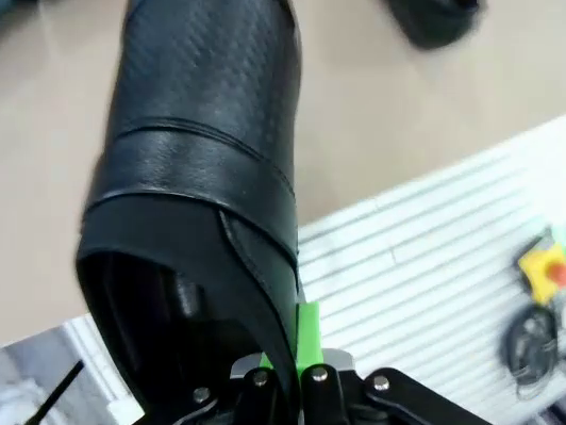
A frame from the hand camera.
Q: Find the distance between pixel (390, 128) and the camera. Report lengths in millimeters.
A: About 392 mm.
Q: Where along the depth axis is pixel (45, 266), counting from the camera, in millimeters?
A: About 390 mm.
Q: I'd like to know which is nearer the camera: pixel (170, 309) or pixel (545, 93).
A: Pixel (170, 309).
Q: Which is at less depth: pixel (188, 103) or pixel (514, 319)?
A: Pixel (188, 103).
